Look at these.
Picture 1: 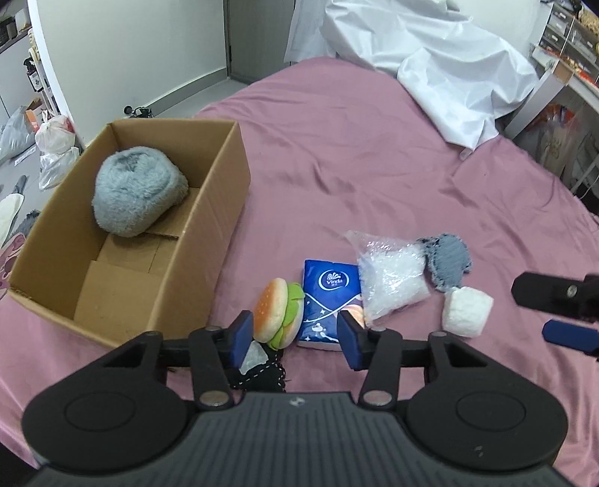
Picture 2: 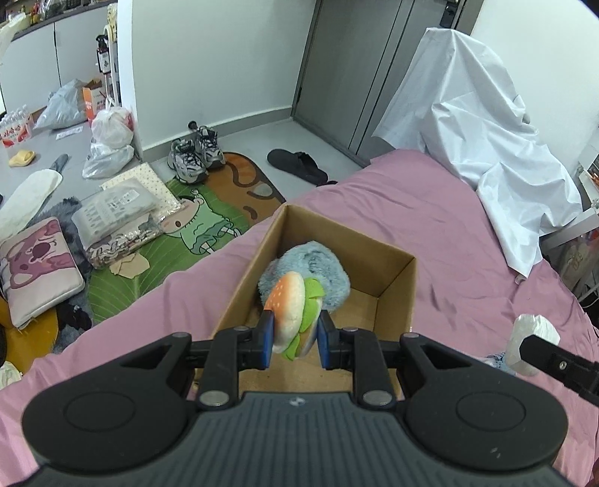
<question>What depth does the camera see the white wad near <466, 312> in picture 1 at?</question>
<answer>19.9cm</answer>
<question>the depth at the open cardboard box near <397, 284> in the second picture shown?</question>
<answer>29.5cm</answer>
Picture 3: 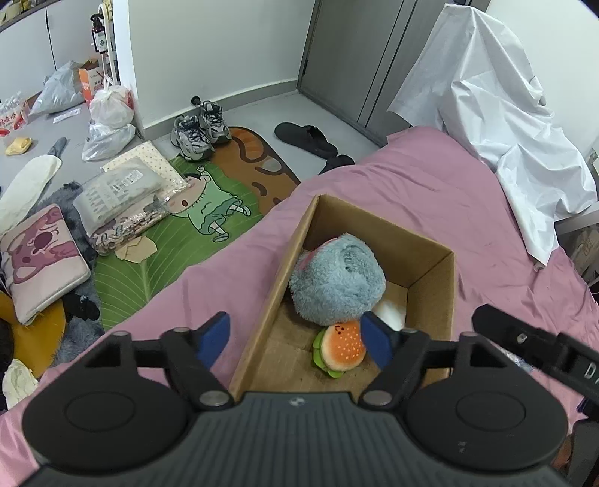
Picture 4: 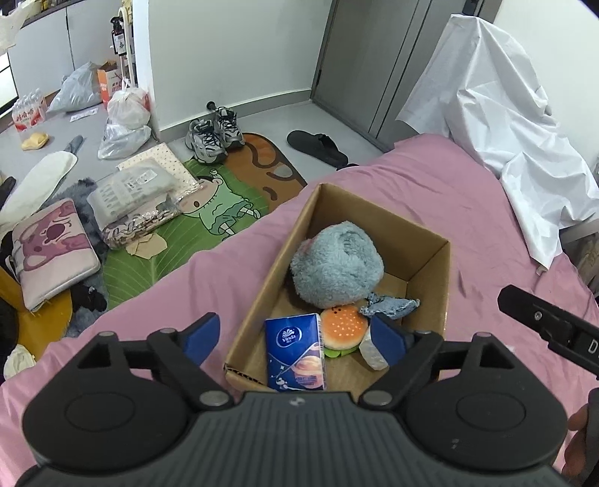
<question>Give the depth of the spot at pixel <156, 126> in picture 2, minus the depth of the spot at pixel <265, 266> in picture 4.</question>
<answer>70.6cm</answer>
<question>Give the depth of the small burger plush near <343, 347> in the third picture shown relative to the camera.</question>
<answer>24.9cm</answer>
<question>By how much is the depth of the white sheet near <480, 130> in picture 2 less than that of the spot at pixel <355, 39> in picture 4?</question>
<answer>45.9cm</answer>
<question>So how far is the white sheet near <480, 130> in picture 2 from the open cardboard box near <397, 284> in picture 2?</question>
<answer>63.4cm</answer>
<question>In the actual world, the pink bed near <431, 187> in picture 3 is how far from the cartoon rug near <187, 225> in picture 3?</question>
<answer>70.8cm</answer>
